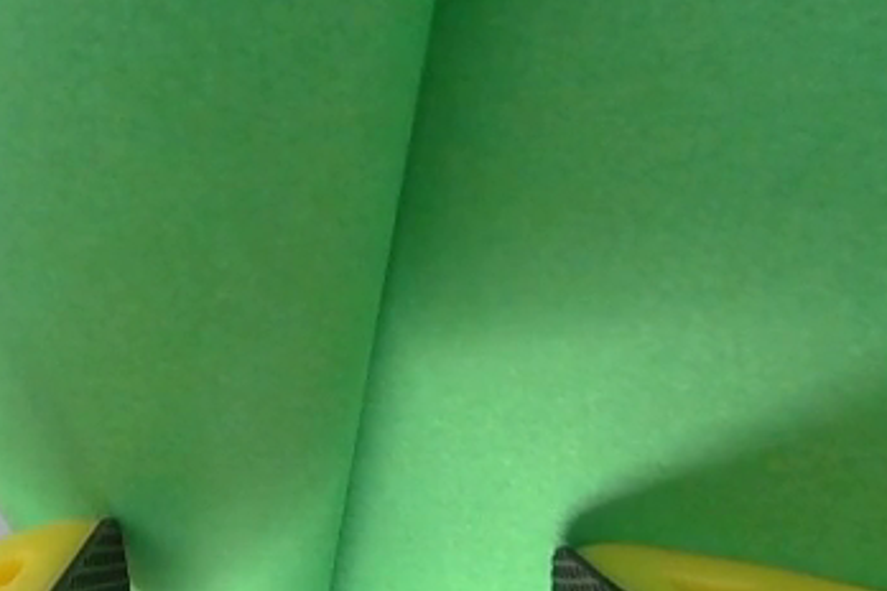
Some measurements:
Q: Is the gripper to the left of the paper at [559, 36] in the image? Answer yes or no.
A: Yes
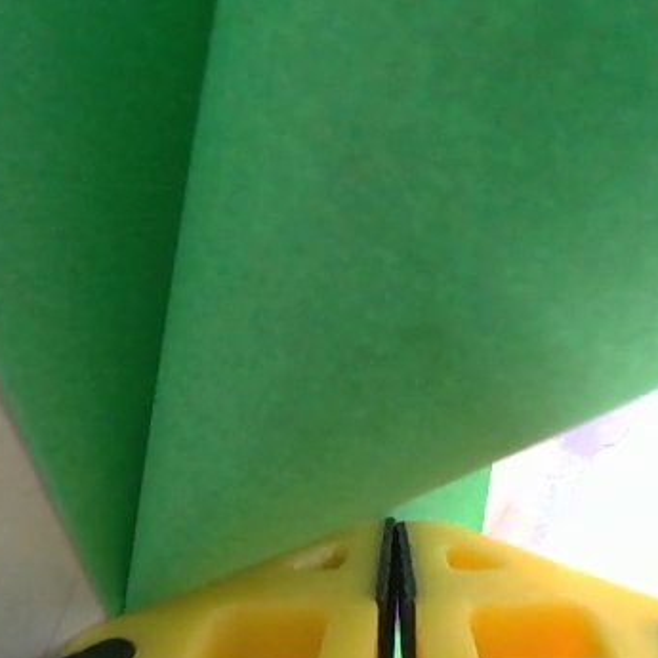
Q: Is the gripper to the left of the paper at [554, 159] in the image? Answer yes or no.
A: Yes
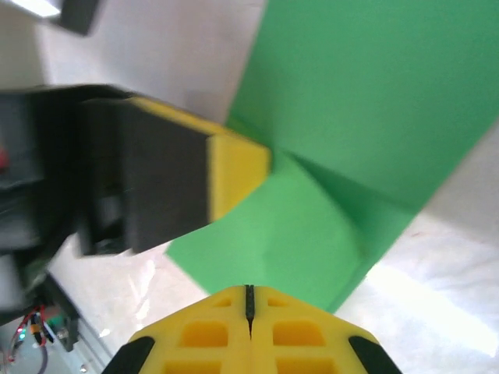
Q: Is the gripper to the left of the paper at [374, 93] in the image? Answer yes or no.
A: Yes
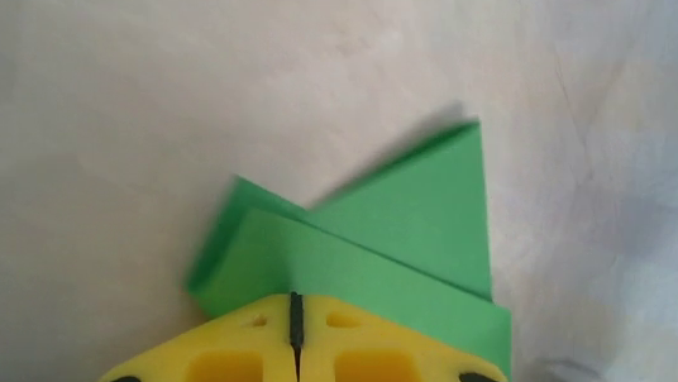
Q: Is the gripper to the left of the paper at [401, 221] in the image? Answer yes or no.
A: Yes
